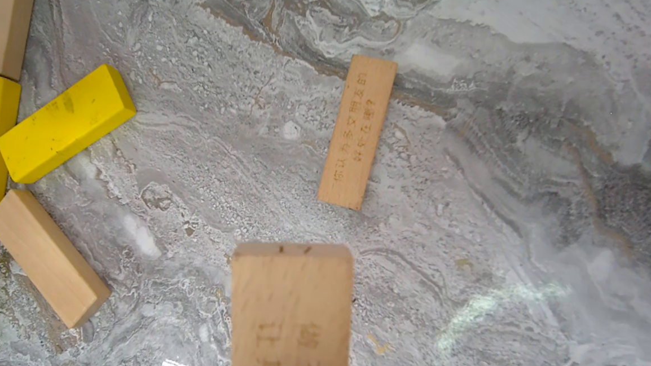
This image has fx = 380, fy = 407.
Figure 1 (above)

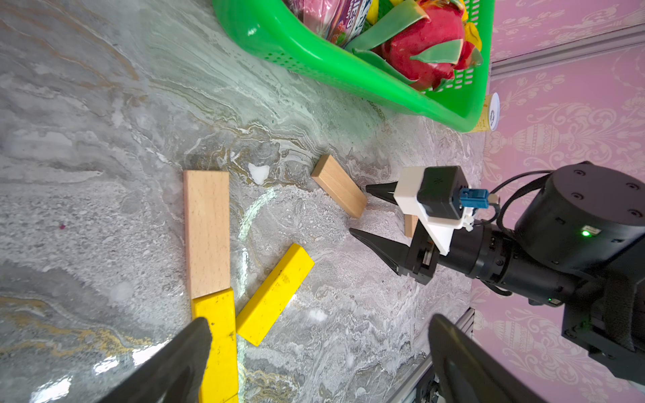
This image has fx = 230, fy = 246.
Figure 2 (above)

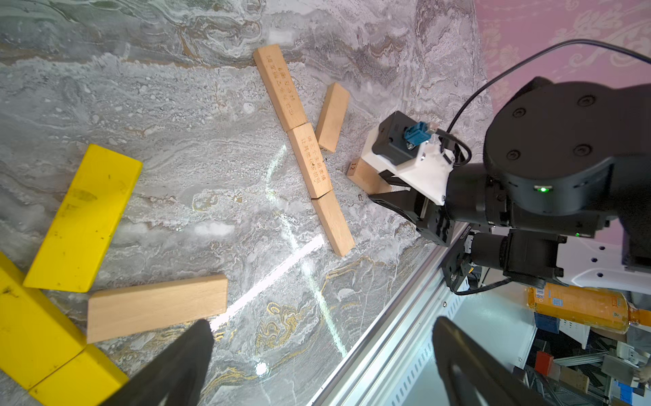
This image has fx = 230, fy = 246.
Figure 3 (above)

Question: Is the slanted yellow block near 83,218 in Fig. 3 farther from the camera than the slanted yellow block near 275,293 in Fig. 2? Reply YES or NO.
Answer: NO

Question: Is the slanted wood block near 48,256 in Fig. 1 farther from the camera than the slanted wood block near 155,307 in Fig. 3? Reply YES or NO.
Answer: YES

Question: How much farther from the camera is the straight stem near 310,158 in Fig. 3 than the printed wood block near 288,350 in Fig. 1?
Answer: 0.170 m

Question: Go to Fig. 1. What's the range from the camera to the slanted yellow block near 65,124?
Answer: 0.236 m

